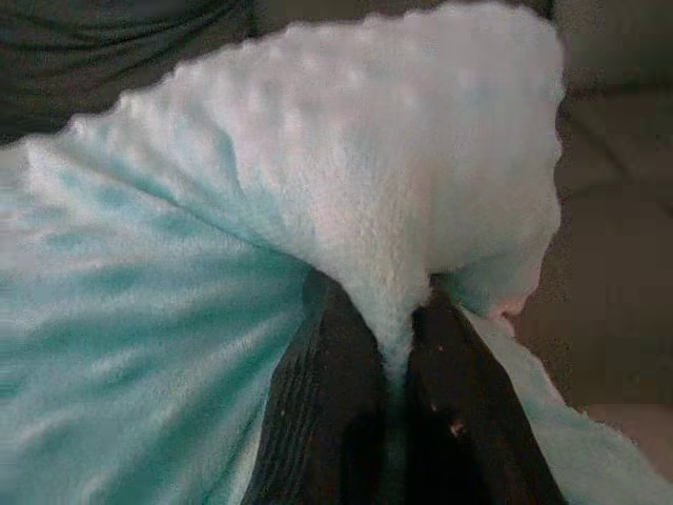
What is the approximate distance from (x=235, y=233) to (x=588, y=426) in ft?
0.28

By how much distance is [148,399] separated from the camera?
86mm

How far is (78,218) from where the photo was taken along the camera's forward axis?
118 mm

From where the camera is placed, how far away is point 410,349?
68 mm

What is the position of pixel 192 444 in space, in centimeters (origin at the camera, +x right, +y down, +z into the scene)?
(-2.8, 3.8, 8.2)

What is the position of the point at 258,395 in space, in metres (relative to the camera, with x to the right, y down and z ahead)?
(-0.016, 0.031, 0.089)

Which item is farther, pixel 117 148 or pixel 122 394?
pixel 117 148

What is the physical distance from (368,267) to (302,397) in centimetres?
2.3

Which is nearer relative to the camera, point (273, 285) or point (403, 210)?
point (403, 210)

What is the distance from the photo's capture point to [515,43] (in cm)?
13.6

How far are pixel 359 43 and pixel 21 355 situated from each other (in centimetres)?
12.5

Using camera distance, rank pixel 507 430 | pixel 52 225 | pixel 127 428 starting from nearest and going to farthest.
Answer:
pixel 507 430
pixel 127 428
pixel 52 225

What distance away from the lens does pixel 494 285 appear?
0.361 ft

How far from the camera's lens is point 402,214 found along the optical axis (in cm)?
7.3

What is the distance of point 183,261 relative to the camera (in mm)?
100

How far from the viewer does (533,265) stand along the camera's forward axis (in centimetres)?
11.4

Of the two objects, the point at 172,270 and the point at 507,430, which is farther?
the point at 172,270

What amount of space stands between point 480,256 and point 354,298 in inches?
1.77

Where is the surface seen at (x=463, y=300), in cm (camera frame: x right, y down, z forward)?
(3.2, 1.3, 10.7)

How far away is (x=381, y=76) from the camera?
11.3 cm

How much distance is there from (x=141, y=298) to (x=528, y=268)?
0.324 feet

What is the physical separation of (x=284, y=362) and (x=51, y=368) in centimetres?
5.8

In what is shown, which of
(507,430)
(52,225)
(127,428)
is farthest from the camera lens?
(52,225)
